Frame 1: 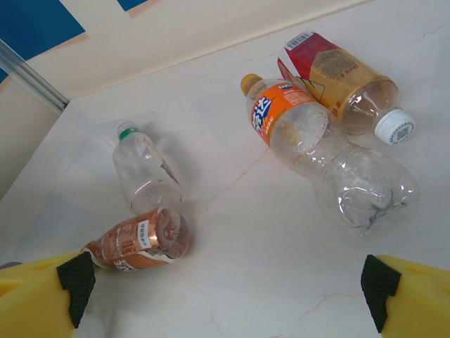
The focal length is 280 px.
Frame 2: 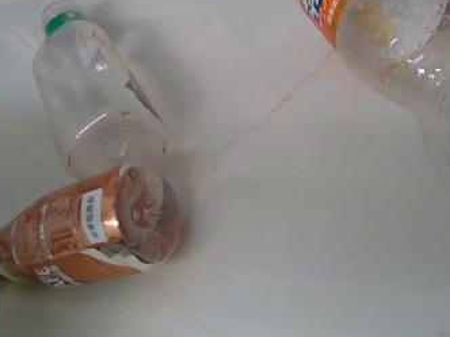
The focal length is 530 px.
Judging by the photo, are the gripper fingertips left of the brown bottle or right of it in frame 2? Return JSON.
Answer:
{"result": "right"}
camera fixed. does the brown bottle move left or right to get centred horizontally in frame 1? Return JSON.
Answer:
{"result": "right"}
